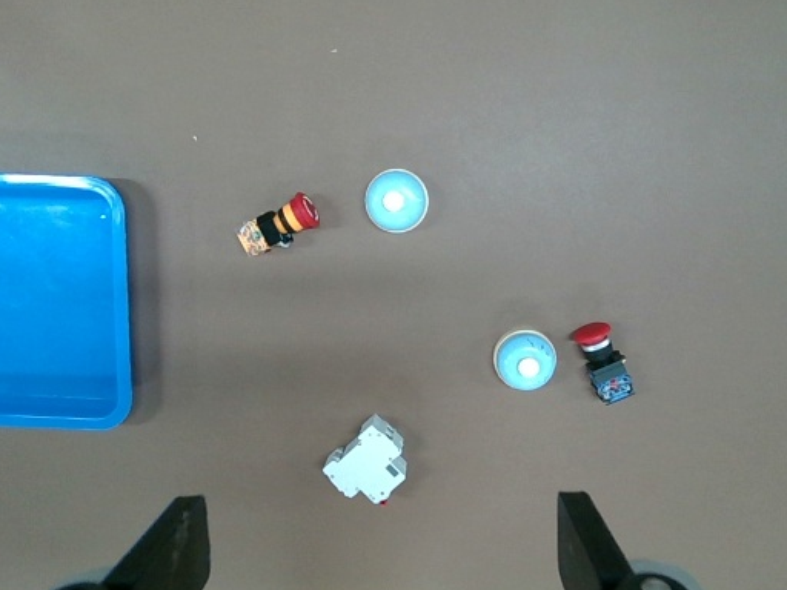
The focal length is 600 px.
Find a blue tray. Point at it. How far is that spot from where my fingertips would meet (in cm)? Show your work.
Where the fingertips would meet: at (382, 504), depth: about 16.4 cm
Blue tray: at (26, 251), depth: about 62.5 cm
Ahead = object depth - fingertip depth = 62.5 - 16.4 = 46.1 cm
Right of the fingertips: about -40.8 cm
Down from the fingertips: about -9.9 cm
Distance = sqrt(ahead^2 + right^2 + down^2) = sqrt(46.1^2 + (-40.8)^2 + (-9.9)^2) = 62.4 cm
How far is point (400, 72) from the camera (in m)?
0.591
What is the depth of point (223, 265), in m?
0.622
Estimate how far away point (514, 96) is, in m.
0.590
